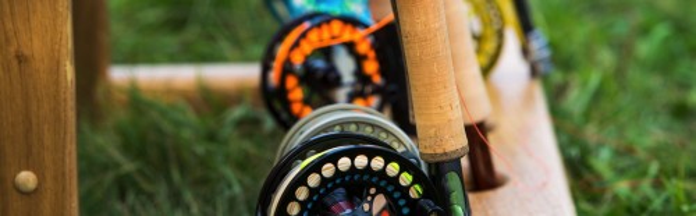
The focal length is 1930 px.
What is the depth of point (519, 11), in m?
1.706
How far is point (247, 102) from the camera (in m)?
1.842
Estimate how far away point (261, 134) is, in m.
1.795
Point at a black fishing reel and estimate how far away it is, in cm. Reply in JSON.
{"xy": [320, 67], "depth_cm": 151.9}
